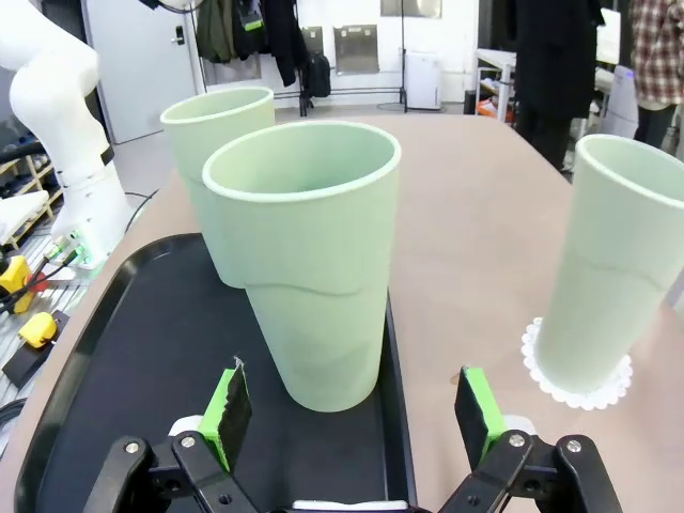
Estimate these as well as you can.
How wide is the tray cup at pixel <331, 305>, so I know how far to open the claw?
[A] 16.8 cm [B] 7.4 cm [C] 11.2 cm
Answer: [B]
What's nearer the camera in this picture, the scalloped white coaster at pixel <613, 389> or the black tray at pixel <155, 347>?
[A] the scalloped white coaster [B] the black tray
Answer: [A]
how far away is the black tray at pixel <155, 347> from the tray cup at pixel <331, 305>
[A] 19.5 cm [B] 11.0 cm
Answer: [A]
